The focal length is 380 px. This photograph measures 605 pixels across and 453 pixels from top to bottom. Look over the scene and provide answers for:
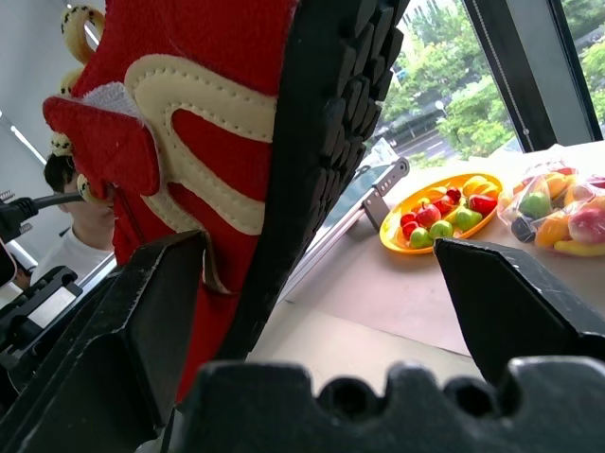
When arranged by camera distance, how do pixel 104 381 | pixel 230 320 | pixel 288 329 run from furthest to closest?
pixel 288 329
pixel 230 320
pixel 104 381

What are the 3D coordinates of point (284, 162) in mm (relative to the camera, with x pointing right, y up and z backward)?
(-4, 14, -82)

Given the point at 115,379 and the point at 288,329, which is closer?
the point at 115,379

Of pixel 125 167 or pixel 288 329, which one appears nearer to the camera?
pixel 125 167

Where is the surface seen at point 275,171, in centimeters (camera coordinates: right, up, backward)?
(-0.6, 1.2, -8.4)

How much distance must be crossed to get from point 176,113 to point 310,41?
39 mm

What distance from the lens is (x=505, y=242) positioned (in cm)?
40.9

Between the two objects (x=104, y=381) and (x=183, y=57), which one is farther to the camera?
(x=183, y=57)

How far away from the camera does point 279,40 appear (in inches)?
2.69

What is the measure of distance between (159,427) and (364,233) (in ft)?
1.944

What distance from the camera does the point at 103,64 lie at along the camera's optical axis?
0.094 meters

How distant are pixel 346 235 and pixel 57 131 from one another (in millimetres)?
587

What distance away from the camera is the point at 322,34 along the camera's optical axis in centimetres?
6.7

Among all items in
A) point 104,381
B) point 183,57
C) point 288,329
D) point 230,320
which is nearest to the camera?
point 104,381

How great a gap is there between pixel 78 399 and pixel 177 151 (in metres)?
0.061

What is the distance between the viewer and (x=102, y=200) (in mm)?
123

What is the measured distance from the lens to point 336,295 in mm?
549

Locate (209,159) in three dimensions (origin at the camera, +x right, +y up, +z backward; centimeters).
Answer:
(-2.3, 1.6, -9.1)

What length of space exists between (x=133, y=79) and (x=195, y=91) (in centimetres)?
2.0

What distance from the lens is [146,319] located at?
63mm

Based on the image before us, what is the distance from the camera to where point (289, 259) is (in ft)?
0.324

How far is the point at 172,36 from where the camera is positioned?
0.079 meters

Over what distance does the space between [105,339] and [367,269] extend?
514mm
